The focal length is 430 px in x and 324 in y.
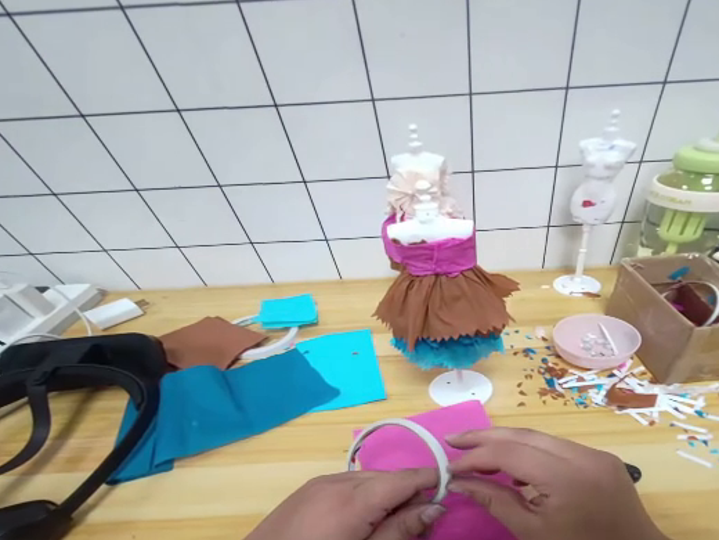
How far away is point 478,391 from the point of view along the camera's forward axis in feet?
1.278

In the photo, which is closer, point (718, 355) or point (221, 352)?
point (718, 355)

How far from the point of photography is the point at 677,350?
0.326 metres

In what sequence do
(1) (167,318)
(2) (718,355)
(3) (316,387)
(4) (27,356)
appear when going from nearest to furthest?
(2) (718,355) → (3) (316,387) → (4) (27,356) → (1) (167,318)

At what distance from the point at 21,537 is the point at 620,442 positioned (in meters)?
0.455

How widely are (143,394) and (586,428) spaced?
409mm

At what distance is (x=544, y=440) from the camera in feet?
0.673

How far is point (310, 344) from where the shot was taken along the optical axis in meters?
0.517

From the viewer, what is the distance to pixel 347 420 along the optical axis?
0.400 metres

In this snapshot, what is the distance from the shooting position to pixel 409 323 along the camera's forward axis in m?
0.303

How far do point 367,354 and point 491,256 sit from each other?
3.304 ft

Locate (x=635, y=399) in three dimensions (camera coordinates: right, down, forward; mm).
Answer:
(249, 152, 333)

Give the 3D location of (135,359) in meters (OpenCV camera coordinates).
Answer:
(-0.223, 0.122, 0.482)

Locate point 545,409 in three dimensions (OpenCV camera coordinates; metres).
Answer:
(0.171, 0.170, 0.357)

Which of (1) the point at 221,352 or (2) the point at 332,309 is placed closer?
(1) the point at 221,352

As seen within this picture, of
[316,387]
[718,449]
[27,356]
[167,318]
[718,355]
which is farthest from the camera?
[167,318]

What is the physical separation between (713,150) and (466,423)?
0.435m

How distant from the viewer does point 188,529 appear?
327mm

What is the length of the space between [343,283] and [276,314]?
0.394 ft

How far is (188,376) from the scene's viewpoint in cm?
46.9

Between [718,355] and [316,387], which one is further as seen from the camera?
[316,387]

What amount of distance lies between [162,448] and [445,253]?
13.18 inches

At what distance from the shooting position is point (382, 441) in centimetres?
35.5
